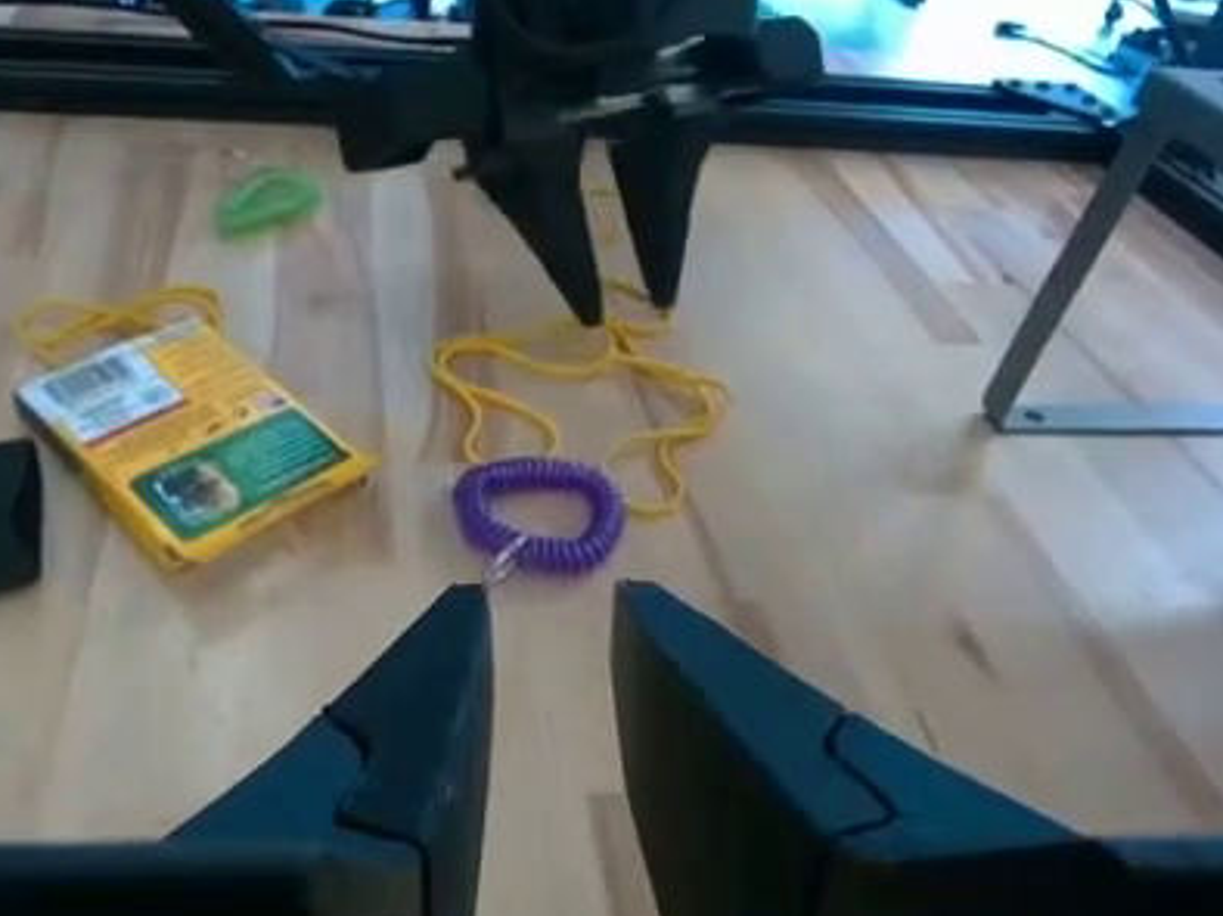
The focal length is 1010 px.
Input: If the camera wanted to lean toward the yellow crayon box near x=203, y=454, which way would it lean, left or right?
Output: left
Input: To approach the yellow crayon box near x=203, y=454, should a gripper at the image's centre head left or right in the picture?
Output: left
